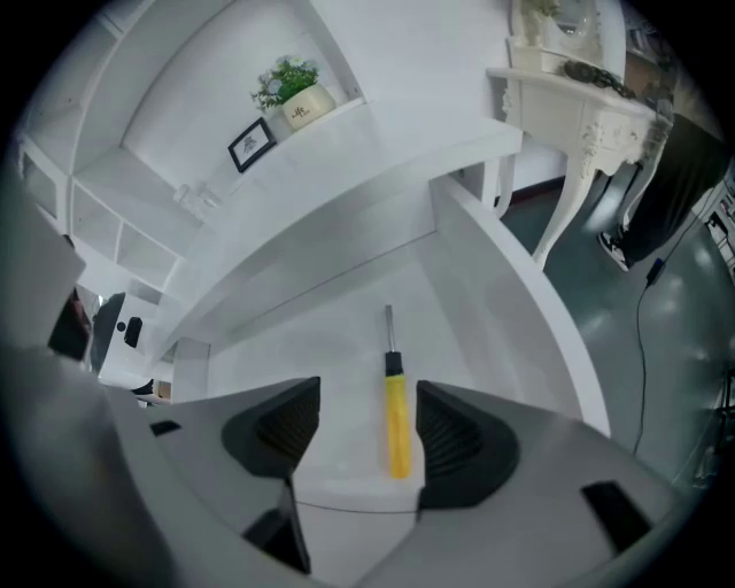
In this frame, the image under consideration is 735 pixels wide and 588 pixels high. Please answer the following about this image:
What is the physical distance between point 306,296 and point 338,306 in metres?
0.06

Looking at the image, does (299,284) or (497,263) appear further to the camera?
(299,284)

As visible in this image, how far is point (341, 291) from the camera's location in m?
0.23

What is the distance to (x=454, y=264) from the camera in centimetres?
18.3

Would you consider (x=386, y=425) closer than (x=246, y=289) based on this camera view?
Yes

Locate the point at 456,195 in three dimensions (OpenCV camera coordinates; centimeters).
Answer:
(7.0, -8.0, 12.0)

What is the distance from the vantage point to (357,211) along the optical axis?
0.311 feet

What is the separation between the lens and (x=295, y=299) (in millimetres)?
253

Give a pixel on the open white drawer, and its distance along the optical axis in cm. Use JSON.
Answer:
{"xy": [523, 287], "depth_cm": 8.0}

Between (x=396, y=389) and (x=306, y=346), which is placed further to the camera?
(x=306, y=346)

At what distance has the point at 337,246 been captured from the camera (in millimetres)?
194

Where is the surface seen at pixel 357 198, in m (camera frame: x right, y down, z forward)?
(-0.007, -0.054, 0.089)

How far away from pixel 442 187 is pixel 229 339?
42.6 centimetres

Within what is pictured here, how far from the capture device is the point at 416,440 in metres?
0.13

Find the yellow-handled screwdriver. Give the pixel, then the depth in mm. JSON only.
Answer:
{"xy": [395, 419], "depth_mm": 130}

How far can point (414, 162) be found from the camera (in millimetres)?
78

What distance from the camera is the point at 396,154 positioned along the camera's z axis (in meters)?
0.09

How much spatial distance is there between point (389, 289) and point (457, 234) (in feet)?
0.31
